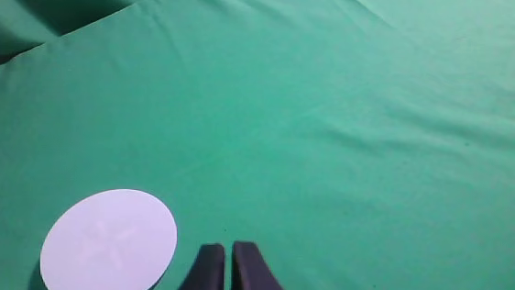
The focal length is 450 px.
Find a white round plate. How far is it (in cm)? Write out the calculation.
Location: (109, 248)
Opposite edges: (43, 282), (173, 217)
Span in the image = √((173 - 43)² + (282 - 217)²) = 145 px
Real span ≈ 11.8 cm
Distance from the camera = focal length · real span / span in the image = 450 · 11.8 / 145 = 36.6 cm
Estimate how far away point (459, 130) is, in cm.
38.7
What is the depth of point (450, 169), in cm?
36.6
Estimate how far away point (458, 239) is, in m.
0.33
